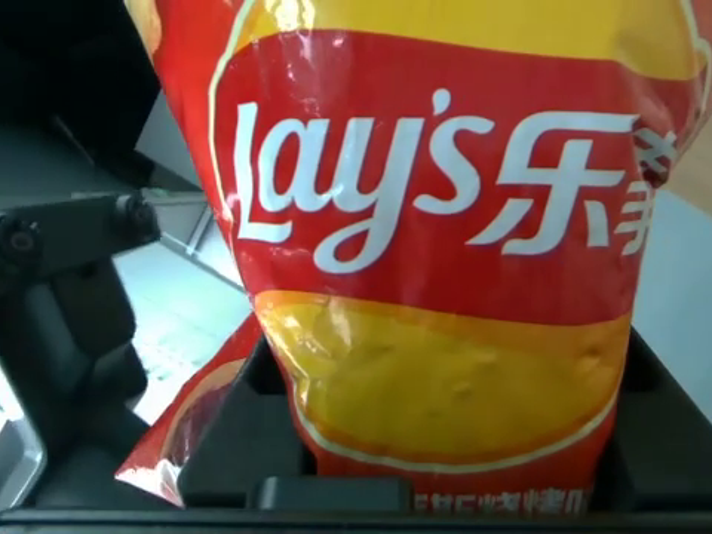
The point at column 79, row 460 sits 21.2 cm from the camera.
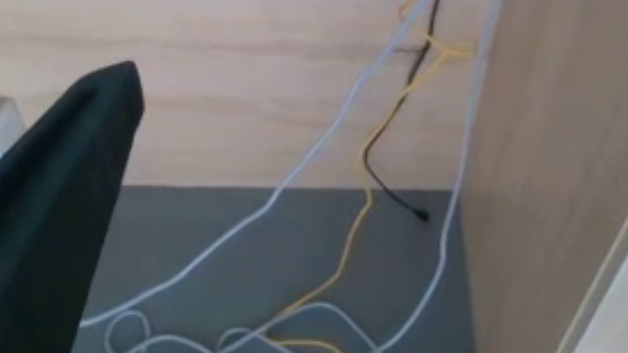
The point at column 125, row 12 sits 100.1 cm from the camera.
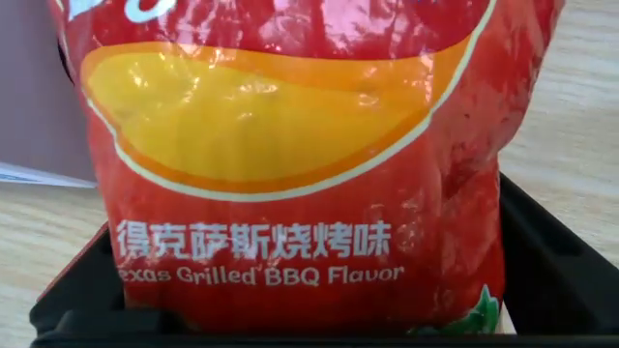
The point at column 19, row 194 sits 14.7 cm from the camera.
